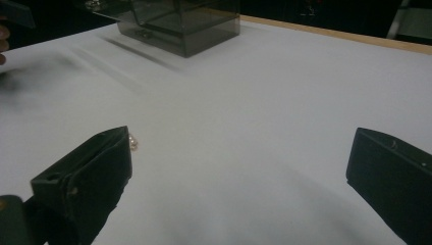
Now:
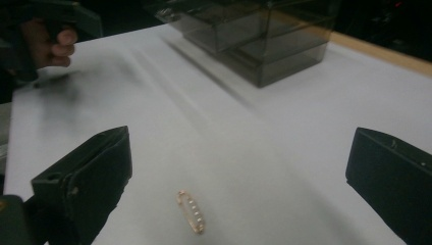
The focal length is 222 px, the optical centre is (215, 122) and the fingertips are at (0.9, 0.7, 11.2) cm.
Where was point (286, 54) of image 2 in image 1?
[204, 26]
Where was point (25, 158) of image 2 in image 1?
out of view
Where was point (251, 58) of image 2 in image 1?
[173, 33]
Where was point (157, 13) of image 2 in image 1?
[85, 5]
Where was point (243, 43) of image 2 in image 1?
[160, 16]
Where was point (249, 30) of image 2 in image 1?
[164, 8]
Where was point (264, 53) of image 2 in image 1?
[182, 25]
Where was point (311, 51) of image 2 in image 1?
[227, 25]
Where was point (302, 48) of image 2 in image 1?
[217, 22]
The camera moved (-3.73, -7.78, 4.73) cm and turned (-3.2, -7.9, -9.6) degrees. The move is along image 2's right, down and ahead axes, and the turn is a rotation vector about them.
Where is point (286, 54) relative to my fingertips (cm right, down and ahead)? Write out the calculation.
Same point in image 1: (204, 26)
Lens distortion: small
With the camera's turn undone = (204, 26) rotated by (3.2, 7.9, 9.6) degrees = (252, 12)
Parallax in y = 12 − 54 = -42 px
Pixels from centre = 12 − 122 = -110 px
Depth = (focal length × move down − pixels from centre × move ahead) / parallax = (222 × (-7.78) − (-110) × 4.73) / (-42) = (-1727.16 − (-520.3)) / (-42) = -1206.86 / (-42) = 28.7 cm
Right of the camera = (x − centre x) × depth / focal length = (286 − 215) × 28.7 / 222 = 9.2 cm
Down from the camera = (y − centre y) × depth / focal length = (54 − 122) × 28.7 / 222 = -8.8 cm
From the fingertips = (right, down, depth) − fingertips = (9.2, -8.8, 28.7) − (0.9, 0.7, 11.2) = (8.3, -9.5, 17.5) cm
Between the fingers? no
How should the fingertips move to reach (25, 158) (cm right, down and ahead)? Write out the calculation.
Same point in image 1: out of view, so can't triangulate
Estimated depth ≈ 22.3 cm
Right of the camera = (x − centre x) × depth / focal length = (25 − 215) × 22.3 / 222 = -19.1 cm
Down from the camera = (y − centre y) × depth / focal length = (158 − 122) × 22.3 / 222 = 3.6 cm
From the fingertips = (right, down, depth) − fingertips = (-19.1, 3.6, 22.3) − (0.9, 0.7, 11.2) = (-20.0, 2.9, 11.1) cm
Between the fingers? no
